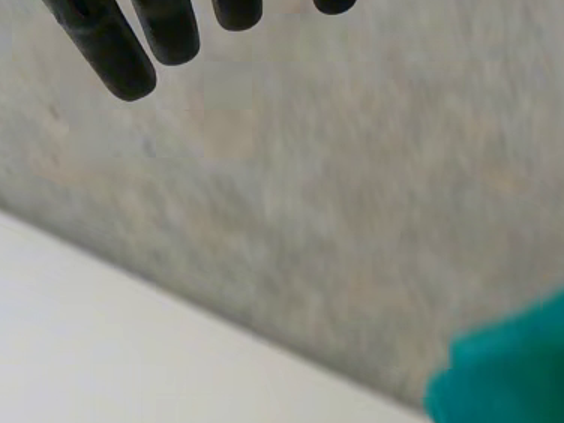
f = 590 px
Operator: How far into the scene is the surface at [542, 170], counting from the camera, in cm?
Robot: About 56.1 centimeters.
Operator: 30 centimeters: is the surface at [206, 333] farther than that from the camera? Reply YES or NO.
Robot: YES.
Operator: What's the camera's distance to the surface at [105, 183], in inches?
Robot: About 23.3 inches.
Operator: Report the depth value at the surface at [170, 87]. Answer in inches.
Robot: About 22.5 inches.
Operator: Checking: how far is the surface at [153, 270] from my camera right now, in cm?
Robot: About 60.6 centimeters.
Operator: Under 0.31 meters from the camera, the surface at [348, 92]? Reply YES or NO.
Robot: NO.
